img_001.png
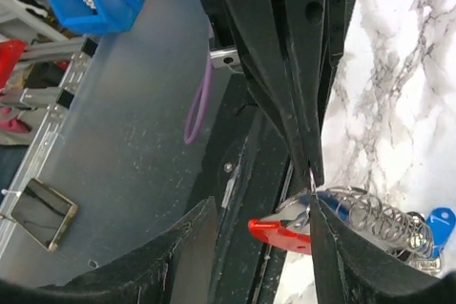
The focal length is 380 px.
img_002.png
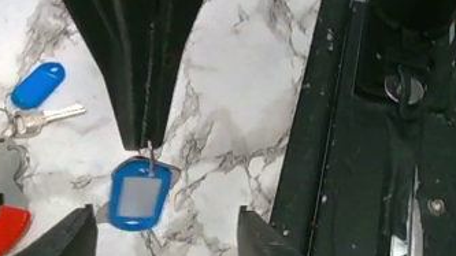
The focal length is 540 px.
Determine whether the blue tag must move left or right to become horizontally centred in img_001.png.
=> left
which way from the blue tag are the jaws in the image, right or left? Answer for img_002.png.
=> right
